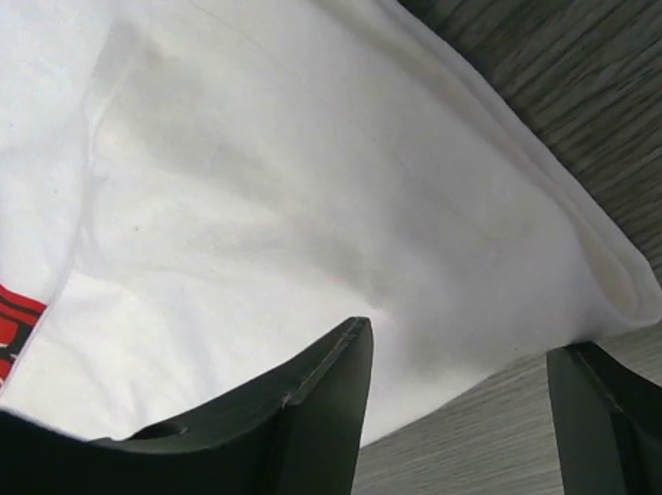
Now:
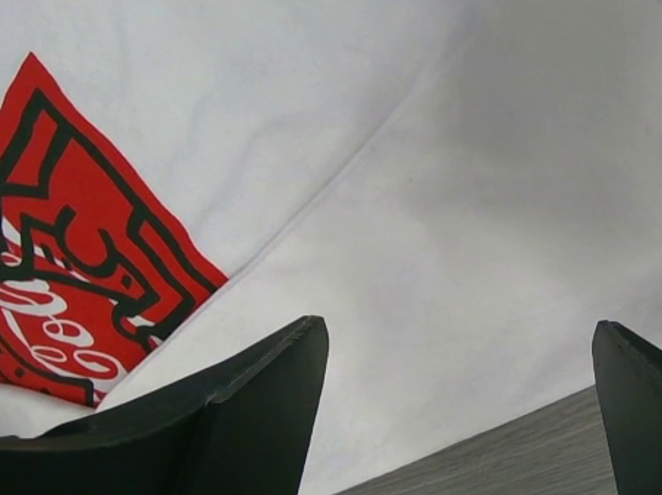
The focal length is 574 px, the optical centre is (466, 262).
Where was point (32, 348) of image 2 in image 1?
hidden
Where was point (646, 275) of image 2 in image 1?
out of view
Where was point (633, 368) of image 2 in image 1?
on the gripper
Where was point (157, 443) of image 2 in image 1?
on the gripper
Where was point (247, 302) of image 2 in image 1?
hidden
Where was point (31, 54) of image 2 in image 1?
out of view
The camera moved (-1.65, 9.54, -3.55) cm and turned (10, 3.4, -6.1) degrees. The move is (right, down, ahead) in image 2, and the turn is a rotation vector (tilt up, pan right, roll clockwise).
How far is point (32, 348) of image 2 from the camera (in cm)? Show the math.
In image 1: hidden, so can't triangulate
Depth ≈ 35.4 cm
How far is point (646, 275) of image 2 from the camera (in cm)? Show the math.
In image 1: out of view, so can't triangulate
Depth ≈ 19.5 cm
